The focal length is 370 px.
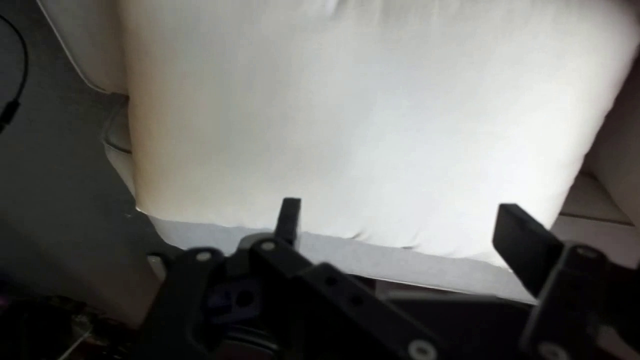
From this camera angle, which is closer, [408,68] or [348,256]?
[408,68]

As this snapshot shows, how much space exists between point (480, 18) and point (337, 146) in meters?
0.158

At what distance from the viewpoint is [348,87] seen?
0.314 m

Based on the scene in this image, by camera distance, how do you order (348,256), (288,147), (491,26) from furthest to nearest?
(348,256) → (288,147) → (491,26)

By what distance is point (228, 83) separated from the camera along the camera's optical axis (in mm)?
328

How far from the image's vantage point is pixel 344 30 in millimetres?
289

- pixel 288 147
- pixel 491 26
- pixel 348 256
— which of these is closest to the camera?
pixel 491 26

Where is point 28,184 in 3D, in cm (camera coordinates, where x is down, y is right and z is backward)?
(1.8, -120.1, -150.1)

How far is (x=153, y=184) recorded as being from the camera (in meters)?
0.408

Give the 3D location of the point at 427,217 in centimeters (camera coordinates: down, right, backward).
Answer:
(4.1, 11.6, -40.5)

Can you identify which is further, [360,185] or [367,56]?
[360,185]

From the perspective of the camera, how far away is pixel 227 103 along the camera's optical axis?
0.341 metres

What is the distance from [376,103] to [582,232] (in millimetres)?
282

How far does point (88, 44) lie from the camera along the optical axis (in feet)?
1.371

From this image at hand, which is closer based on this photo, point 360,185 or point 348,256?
point 360,185

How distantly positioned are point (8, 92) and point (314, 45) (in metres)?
1.245

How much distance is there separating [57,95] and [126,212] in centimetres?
63.3

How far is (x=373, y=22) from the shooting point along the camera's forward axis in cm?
28.4

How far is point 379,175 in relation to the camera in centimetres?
37.4

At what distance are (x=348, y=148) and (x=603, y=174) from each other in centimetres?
30.8

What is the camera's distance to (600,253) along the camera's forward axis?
11.5 cm

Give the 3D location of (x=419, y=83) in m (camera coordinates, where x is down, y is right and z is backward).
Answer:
(-0.080, 0.081, -0.305)

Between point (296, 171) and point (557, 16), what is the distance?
0.835 ft
